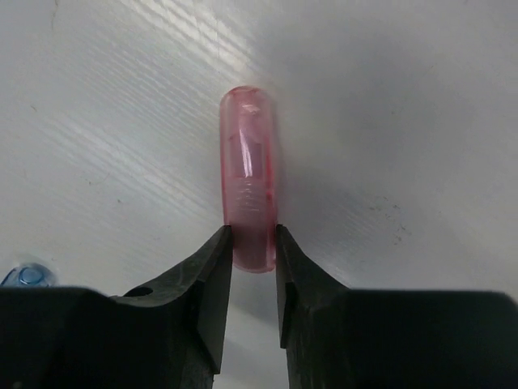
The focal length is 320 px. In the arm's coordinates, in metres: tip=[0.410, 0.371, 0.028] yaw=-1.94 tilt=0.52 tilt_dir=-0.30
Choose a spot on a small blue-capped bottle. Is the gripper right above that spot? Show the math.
Small blue-capped bottle: pixel (29, 275)
Where the gripper would land: (253, 231)
Offset right in the picture ≈ -0.120 m
Offset up in the picture ≈ -0.030 m
Picture right, in the arm's axes = (cos(yaw), sin(yaw)) = (cos(-1.94), sin(-1.94)) = (-0.361, -0.933)
Picture up, in the arm's axes = (-sin(yaw), cos(yaw)) = (0.933, -0.361)
Move = offset right * picture right + offset up * picture up = -0.120 * (-0.361, -0.933) + (-0.030) * (0.933, -0.361) = (0.015, 0.123) m
Goal = tip + move = (0.410, 0.371) + (0.015, 0.123) = (0.425, 0.494) m
Length of the move = sqrt(0.015^2 + 0.123^2) = 0.124 m
Lined up (within 0.02 m)? 0.124 >= 0.02, so no
